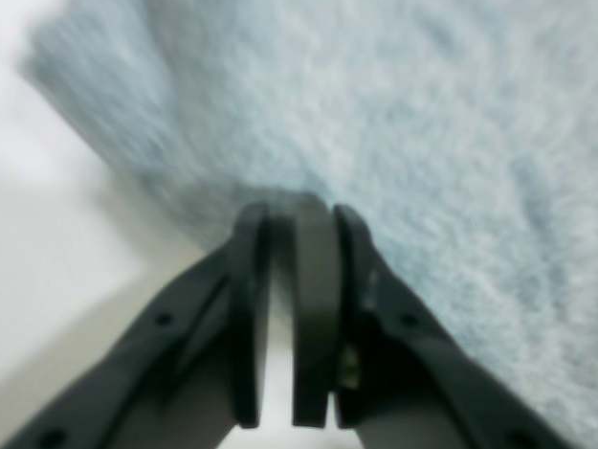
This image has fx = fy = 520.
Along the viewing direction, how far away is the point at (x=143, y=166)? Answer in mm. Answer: approx. 153 millimeters
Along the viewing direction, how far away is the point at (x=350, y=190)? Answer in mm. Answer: approx. 156 millimeters
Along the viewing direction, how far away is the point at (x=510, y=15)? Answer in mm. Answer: approx. 147 millimeters
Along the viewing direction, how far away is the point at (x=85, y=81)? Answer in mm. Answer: approx. 147 millimeters
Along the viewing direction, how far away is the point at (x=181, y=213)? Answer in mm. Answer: approx. 156 millimeters
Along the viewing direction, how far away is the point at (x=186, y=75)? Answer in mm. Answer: approx. 150 millimeters
